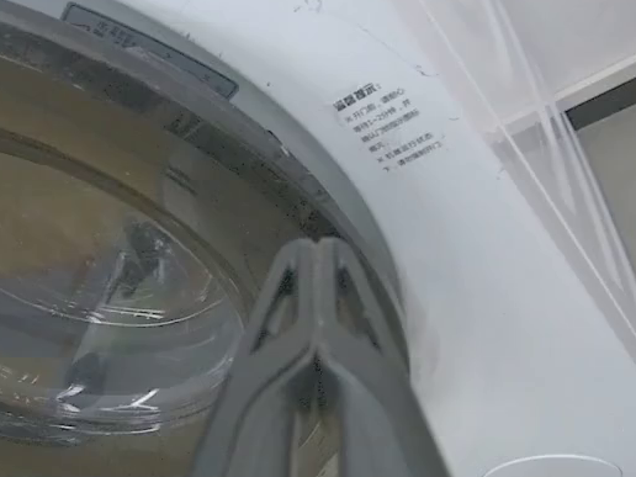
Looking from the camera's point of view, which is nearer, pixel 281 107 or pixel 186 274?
pixel 281 107

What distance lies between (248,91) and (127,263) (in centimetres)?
20.3

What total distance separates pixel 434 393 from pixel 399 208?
17.8 centimetres

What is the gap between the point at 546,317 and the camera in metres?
0.354

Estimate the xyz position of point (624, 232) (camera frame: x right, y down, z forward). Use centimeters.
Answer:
(36.4, -0.8, 72.5)

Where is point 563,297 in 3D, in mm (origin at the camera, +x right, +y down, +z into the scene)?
(137, 33, 341)

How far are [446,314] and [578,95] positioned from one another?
0.592m

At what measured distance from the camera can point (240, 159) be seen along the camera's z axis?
0.772 feet

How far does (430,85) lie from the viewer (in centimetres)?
24.8

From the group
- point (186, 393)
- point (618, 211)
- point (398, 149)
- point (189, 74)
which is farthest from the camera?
point (618, 211)

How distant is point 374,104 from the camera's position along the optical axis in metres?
0.256

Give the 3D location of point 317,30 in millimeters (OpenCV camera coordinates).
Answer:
(0, -81, 234)

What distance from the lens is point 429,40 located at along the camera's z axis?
246 millimetres

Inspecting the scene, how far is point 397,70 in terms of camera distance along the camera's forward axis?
244 millimetres

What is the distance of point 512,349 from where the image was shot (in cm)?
37.8

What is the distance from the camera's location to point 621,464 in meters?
0.484

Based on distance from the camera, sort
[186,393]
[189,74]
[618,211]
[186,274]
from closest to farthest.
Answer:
[189,74]
[186,274]
[186,393]
[618,211]

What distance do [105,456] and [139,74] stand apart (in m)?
0.388

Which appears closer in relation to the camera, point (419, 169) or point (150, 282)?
point (419, 169)

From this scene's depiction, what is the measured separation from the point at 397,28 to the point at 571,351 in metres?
0.245

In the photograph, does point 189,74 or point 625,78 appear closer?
point 189,74

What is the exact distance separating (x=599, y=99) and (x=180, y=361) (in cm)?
66.6

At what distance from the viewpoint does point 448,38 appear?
27.5 centimetres
